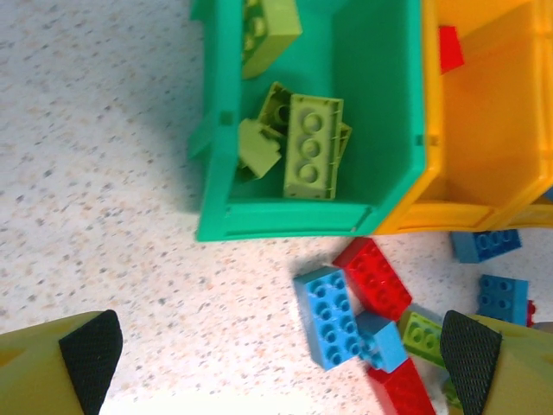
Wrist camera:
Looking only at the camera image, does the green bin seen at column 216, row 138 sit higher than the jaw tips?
Yes
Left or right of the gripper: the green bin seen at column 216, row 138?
Left
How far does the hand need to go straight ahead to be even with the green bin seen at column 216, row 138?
0.072 metres
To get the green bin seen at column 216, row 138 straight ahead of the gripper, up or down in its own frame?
Up
